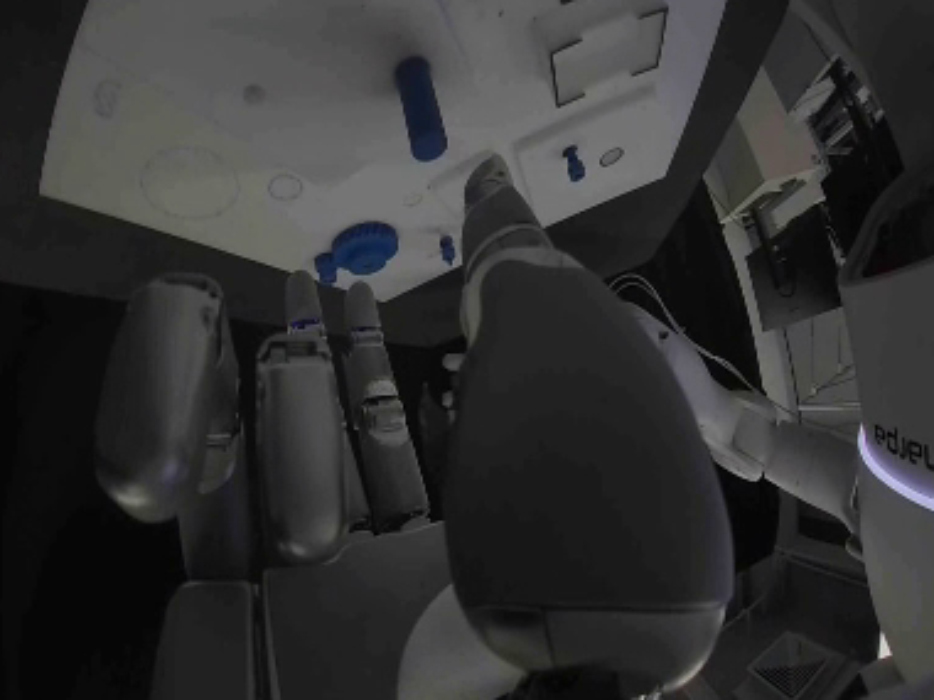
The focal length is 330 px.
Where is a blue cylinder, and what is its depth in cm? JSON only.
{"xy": [414, 77], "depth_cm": 12.9}
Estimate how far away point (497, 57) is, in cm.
15.1
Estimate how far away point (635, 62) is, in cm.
13.8
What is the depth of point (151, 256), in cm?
20.1
